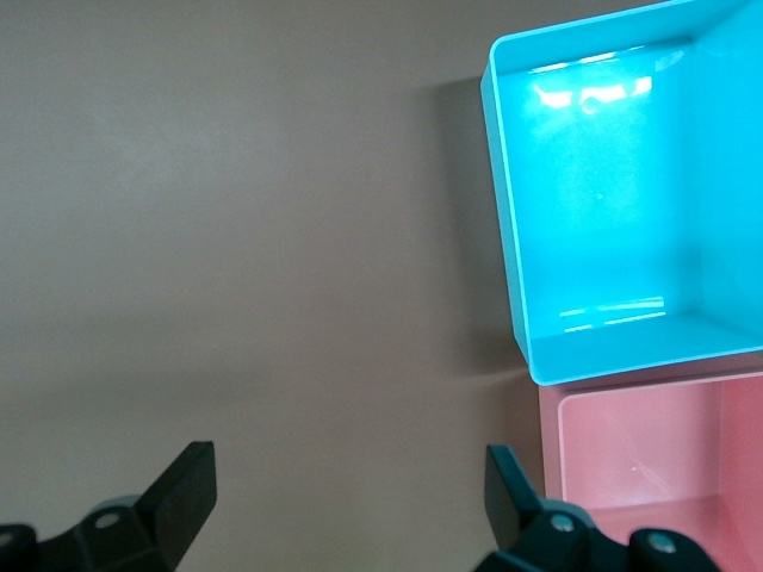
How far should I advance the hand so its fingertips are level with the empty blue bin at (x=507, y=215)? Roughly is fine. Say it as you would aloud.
Twenty-nine centimetres.

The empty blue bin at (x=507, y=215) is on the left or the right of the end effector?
Right.

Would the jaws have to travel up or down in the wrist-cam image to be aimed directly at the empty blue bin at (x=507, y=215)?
Up.

